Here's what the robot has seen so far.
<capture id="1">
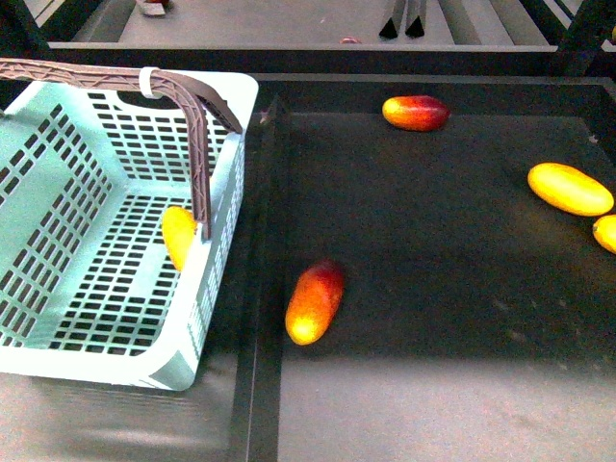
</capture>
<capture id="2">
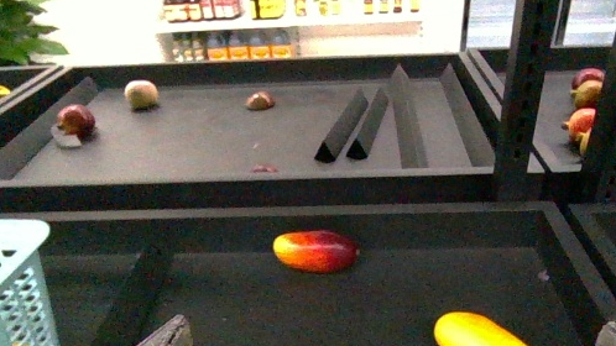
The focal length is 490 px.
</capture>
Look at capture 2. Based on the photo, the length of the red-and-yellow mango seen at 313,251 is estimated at 13.0 centimetres.
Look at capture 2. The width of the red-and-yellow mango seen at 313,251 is 6.5 centimetres.
